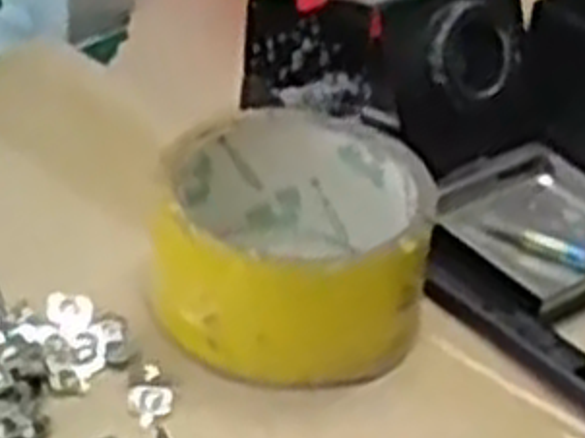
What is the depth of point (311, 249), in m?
0.442
